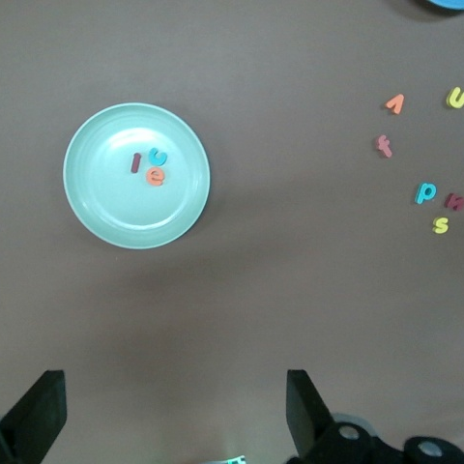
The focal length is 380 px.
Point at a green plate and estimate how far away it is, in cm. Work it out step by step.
Location: (132, 213)
Edge pixels: (64, 175), (209, 175)
Size in pixels = 209 − 64 = 145 px
Physical size ≈ 19.6 cm
Depth = focal length × physical size ÷ size in pixels = 380 × 19.6 ÷ 145 = 51.4 cm
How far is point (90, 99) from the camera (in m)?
0.502
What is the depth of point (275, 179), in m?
0.545
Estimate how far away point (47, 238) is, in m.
0.546
